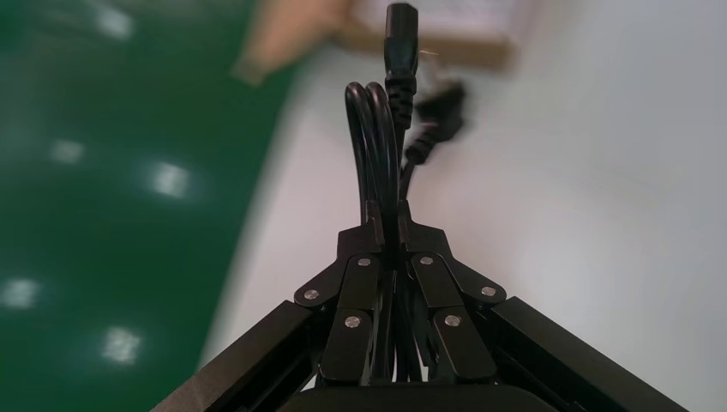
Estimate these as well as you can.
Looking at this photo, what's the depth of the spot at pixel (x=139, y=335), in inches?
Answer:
Approx. 28.1 in
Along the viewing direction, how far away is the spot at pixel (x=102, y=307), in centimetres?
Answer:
Approx. 71.8 cm
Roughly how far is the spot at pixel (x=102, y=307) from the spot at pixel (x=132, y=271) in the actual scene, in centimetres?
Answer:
Approx. 9.1 cm
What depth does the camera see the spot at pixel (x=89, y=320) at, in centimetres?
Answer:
Approx. 71.7 cm
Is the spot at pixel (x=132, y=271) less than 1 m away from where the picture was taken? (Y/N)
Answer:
Y
